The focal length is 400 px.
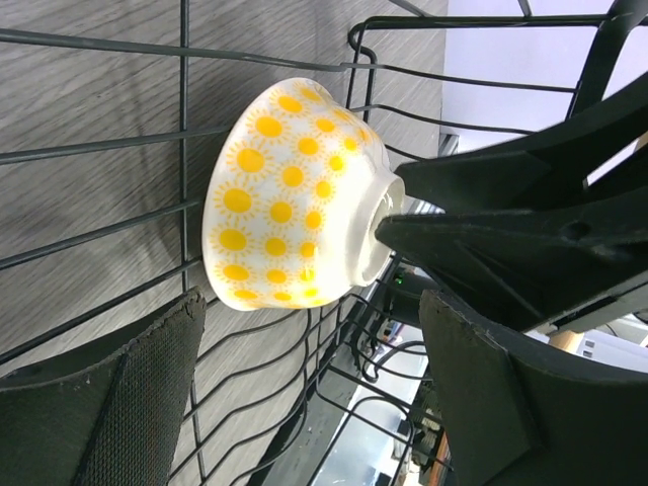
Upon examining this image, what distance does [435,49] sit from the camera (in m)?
0.432

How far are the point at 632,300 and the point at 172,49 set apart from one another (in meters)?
0.194

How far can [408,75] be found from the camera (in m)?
0.379

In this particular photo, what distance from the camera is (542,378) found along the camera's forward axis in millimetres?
68

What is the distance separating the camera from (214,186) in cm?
15.0

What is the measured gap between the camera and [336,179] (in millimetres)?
153

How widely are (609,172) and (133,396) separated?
19.8 centimetres

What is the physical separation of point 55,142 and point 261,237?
0.240 feet

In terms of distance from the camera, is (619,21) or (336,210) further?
(619,21)

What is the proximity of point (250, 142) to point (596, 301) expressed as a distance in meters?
0.154

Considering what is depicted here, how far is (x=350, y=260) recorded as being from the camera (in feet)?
0.538

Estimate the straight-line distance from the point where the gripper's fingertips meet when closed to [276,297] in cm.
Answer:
2.9

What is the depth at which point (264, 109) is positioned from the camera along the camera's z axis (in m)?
0.156

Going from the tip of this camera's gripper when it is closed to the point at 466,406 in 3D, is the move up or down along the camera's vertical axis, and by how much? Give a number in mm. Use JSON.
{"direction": "down", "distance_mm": 23}

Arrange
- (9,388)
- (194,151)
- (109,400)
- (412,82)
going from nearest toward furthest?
(9,388)
(109,400)
(194,151)
(412,82)

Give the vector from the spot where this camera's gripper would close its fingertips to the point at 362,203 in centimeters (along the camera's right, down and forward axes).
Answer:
(1.8, -3.5, 0.9)

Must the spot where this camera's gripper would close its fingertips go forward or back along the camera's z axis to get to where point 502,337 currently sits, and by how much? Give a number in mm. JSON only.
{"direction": "back", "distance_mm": 55}

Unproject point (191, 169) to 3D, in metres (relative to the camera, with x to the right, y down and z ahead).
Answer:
(-0.058, -0.033, 0.173)

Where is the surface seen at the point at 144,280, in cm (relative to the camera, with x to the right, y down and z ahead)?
(-7.5, 1.5, 16.5)

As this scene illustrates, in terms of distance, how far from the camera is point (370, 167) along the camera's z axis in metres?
0.162

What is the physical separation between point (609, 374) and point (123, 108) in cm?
15.4

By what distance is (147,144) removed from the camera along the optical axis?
15.0 centimetres

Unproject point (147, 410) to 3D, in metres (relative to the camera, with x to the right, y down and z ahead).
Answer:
(-0.042, 0.039, 0.094)

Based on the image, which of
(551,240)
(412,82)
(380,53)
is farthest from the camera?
(412,82)

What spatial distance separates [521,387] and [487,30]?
0.564m

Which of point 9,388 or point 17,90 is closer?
point 9,388

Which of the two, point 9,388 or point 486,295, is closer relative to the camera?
point 9,388
